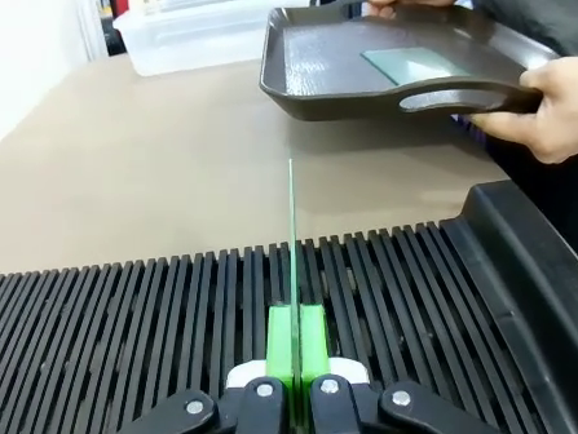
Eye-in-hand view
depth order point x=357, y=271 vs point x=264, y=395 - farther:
Point x=357, y=271
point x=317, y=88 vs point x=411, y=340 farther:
Point x=317, y=88
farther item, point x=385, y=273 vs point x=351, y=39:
Point x=351, y=39
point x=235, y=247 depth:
325 millimeters
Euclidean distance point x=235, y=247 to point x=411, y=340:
149 millimeters
